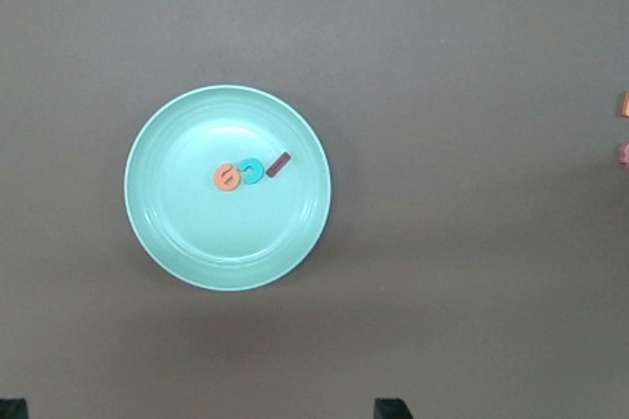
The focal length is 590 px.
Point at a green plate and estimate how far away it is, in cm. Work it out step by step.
Location: (233, 240)
Opposite edges: (124, 188), (329, 188)
Size in pixels = 329 - 124 = 205 px
Physical size ≈ 19.6 cm
Distance = focal length · physical size / size in pixels = 590 · 19.6 / 205 = 56.4 cm
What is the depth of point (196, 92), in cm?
54.9
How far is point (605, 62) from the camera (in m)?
0.55
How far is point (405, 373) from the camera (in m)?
0.60
